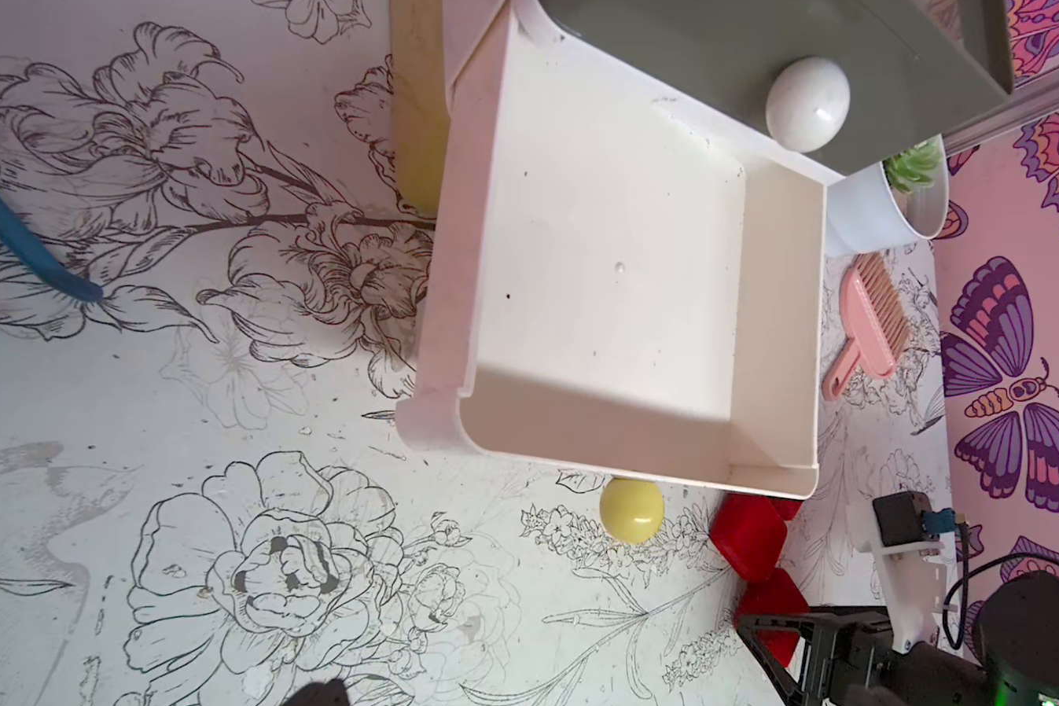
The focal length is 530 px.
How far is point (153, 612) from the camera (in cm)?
21.2
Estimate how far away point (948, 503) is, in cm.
66.7
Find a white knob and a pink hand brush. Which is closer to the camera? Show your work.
White knob: at (810, 89), depth ≈ 18.1 cm
Pink hand brush: at (878, 332), depth ≈ 56.7 cm
Depths: 18.1 < 56.7
Closer to the camera: white knob
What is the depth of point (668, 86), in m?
0.193
